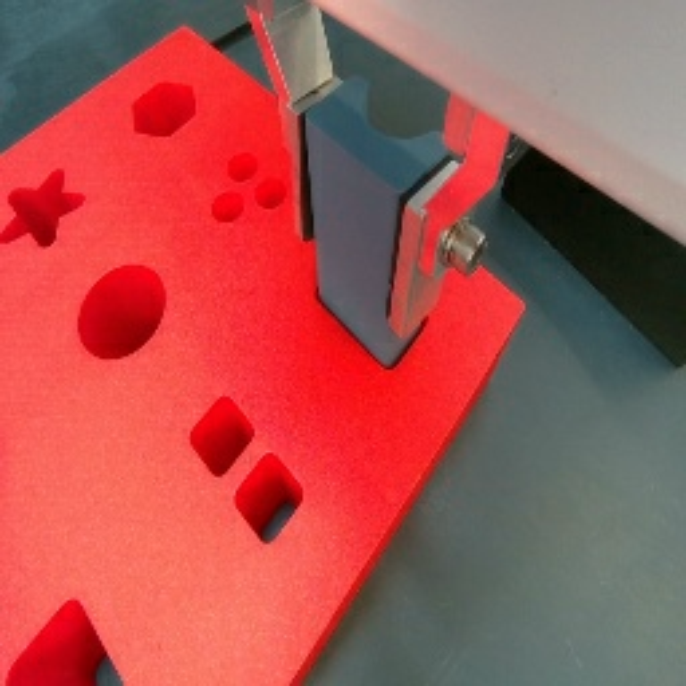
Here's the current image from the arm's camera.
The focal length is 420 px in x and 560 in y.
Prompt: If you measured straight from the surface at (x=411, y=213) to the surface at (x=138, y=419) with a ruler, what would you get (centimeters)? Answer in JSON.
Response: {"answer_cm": 11.2}

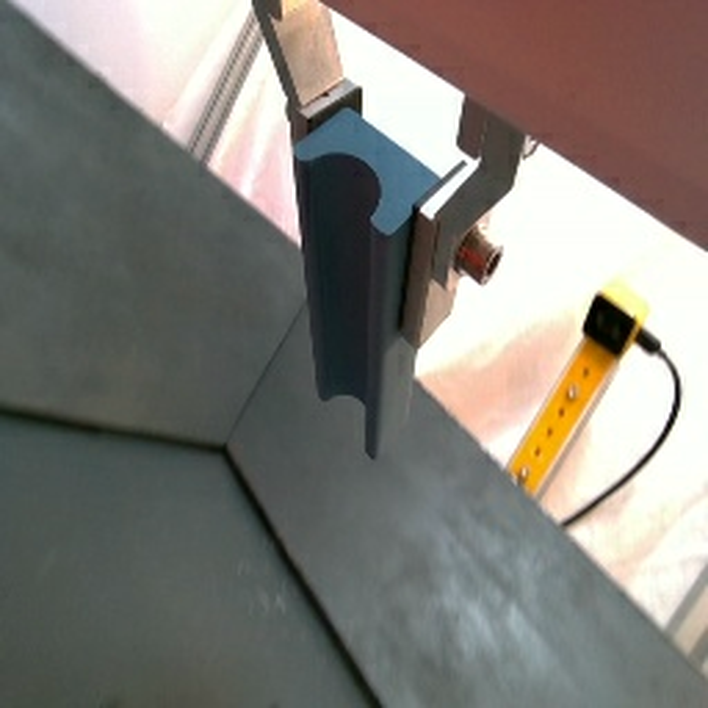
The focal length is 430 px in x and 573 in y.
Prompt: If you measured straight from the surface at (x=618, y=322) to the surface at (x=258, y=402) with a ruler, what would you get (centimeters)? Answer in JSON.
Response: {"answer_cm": 35.7}

